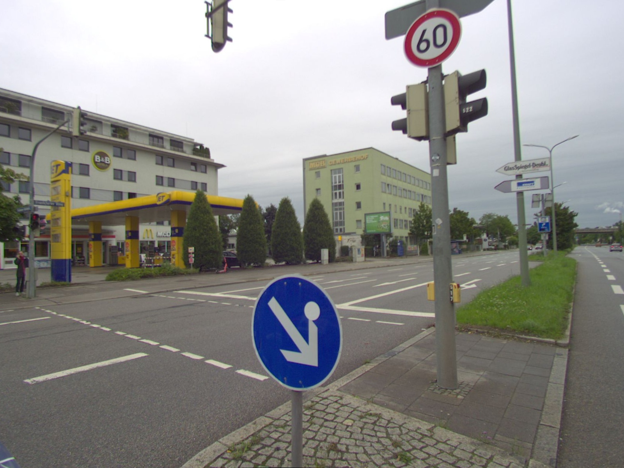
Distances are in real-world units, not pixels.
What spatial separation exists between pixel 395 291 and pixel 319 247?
76.6ft

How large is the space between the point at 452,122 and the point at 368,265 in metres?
33.8

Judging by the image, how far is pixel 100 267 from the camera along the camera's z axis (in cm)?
3833

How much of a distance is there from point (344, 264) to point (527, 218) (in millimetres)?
28234

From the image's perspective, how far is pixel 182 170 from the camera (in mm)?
55779

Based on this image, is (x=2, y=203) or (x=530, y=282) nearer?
(x=530, y=282)

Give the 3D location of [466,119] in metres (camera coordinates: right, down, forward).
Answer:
(1.50, -1.09, 3.92)

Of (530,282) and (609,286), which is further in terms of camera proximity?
(609,286)

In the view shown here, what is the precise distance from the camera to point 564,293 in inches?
381

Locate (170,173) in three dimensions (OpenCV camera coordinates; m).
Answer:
(-20.19, -8.32, 53.92)

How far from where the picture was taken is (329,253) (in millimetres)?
37248

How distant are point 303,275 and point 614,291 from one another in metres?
15.7

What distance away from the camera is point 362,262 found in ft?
138

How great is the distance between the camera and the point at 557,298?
899 cm

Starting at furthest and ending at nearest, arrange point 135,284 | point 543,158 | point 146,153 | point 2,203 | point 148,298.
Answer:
point 146,153 > point 135,284 > point 2,203 > point 148,298 > point 543,158

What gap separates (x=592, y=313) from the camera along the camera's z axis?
8.80 metres

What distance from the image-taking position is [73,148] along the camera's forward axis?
1687 inches

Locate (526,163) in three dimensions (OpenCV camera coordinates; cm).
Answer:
(546, -176, 1040)

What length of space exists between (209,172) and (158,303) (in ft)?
165

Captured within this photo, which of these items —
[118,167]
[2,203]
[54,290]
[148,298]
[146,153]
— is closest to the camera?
[148,298]

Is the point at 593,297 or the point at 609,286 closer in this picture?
the point at 593,297

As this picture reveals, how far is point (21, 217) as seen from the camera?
16710 mm

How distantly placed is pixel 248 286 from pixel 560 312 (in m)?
13.7
